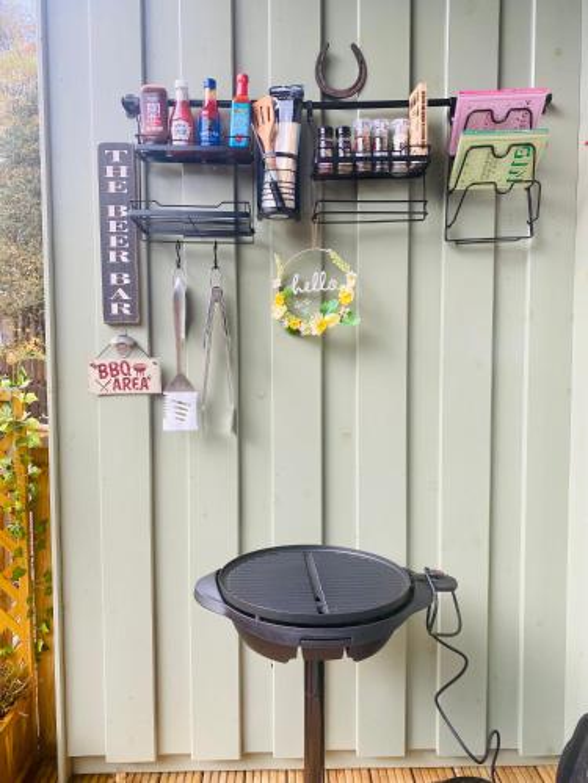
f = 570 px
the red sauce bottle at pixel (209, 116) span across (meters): 0.05
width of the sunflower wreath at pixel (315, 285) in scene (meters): 0.21
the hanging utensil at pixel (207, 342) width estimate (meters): 0.06
